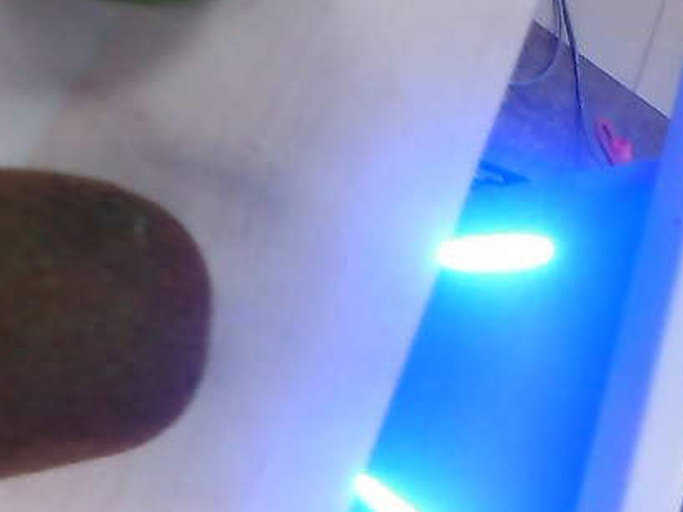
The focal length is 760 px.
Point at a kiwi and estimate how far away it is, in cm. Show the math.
Pixel: (5, 322)
Edges: (6, 170), (6, 476)
Size in pixels = 476 - 170 = 306 px
True size ≈ 5.5 cm
Distance = focal length × true size / size in pixels = 760 × 5.5 / 306 = 13.7 cm
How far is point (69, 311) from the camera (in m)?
0.133
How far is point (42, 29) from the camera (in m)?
0.171
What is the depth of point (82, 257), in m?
0.137
